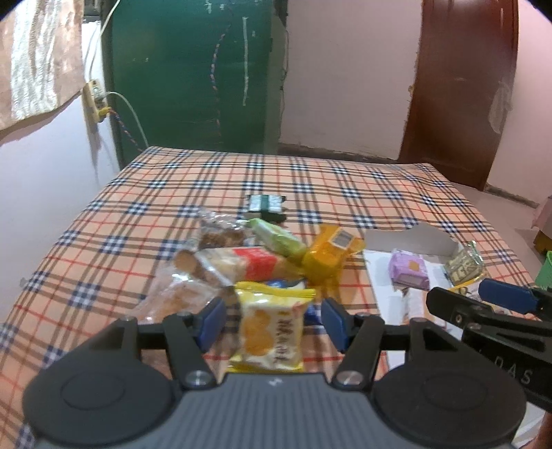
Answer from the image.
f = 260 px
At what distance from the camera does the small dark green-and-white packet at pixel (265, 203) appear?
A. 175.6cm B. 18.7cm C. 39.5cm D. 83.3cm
C.
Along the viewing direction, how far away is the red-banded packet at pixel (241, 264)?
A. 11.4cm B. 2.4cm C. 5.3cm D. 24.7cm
D.
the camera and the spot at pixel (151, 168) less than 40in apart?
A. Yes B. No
A.
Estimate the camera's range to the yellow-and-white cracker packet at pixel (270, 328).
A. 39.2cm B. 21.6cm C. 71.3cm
B.
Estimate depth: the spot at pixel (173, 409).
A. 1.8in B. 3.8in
A.
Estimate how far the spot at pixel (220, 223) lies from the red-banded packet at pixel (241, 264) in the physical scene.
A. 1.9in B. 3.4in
B.
